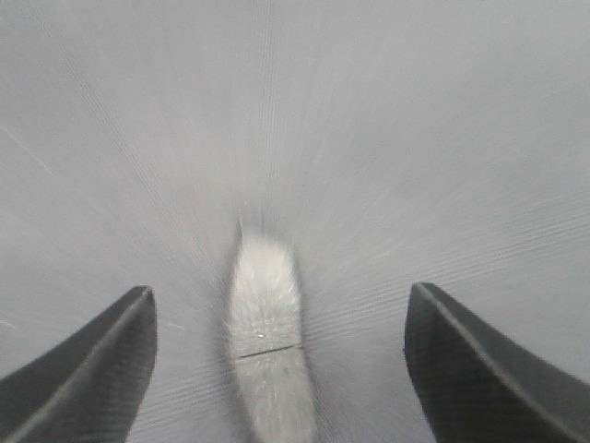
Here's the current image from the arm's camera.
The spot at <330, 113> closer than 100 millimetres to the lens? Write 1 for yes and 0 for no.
0
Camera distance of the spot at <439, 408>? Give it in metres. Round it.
I'd estimate 0.10 metres.
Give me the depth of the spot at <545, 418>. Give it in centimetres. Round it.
The camera is 7 centimetres from the spot at <545, 418>.
